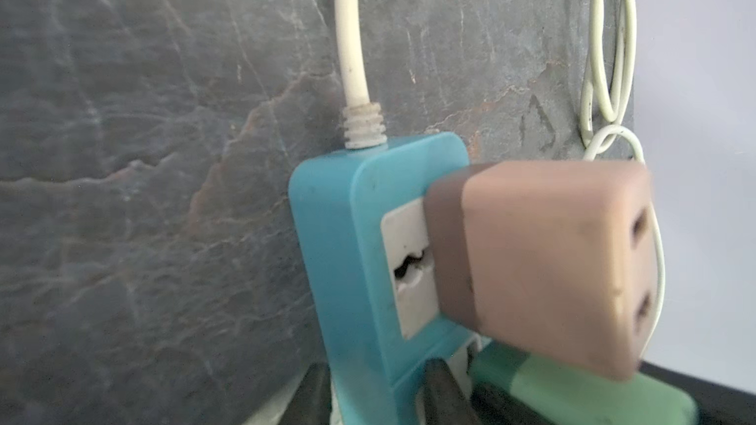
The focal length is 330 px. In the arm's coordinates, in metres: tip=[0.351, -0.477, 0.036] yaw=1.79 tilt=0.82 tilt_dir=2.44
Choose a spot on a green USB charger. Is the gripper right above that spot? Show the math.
Green USB charger: pixel (608, 413)
Going straight down, the gripper lands at: (367, 384)
Error right in the image ≈ 0.027 m
Error up in the image ≈ 0.004 m
Image right, in the arm's axes = (cos(yaw), sin(yaw)) = (cos(1.79), sin(1.79)) = (-0.217, 0.976)
Image up, in the arm's axes = (-sin(yaw), cos(yaw)) = (-0.976, -0.217)
Move = error right × image right + error up × image up = 0.027 × (-0.217, 0.976) + 0.004 × (-0.976, -0.217) = (-0.010, 0.025) m
Target = tip + move = (0.351, -0.477) + (-0.010, 0.025) = (0.341, -0.452) m
Length of the move = √((-0.010)² + 0.025²) = 0.027 m
Lined up (within 0.02 m)? 0.027 ≥ 0.02, so no
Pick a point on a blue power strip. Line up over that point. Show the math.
Blue power strip: pixel (351, 235)
Going straight down, the gripper lands at: (367, 384)
Error right in the image ≈ -0.011 m
Error up in the image ≈ 0.040 m
Image right, in the arm's axes = (cos(yaw), sin(yaw)) = (cos(1.79), sin(1.79)) = (-0.217, 0.976)
Image up, in the arm's axes = (-sin(yaw), cos(yaw)) = (-0.976, -0.217)
Move = error right × image right + error up × image up = -0.011 × (-0.217, 0.976) + 0.040 × (-0.976, -0.217) = (-0.037, -0.019) m
Target = tip + move = (0.351, -0.477) + (-0.037, -0.019) = (0.314, -0.496) m
Length of the move = √((-0.037)² + (-0.019)²) = 0.042 m
Lined up before moving (within 0.02 m)? 0.042 ≥ 0.02, so no
